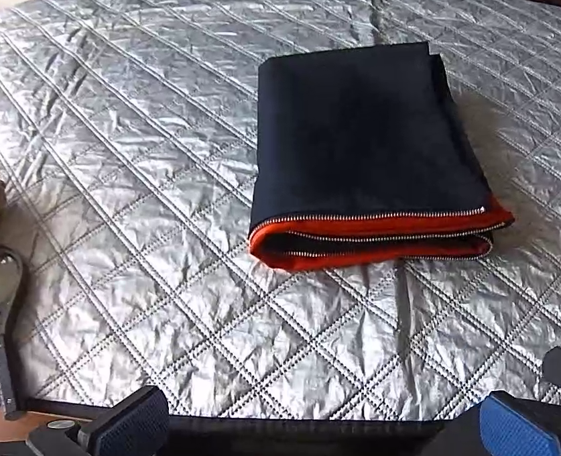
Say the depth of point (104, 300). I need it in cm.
37.3
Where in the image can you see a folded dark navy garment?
(363, 146)
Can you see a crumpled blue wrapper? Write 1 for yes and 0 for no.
0
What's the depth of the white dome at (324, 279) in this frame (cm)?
white dome not visible
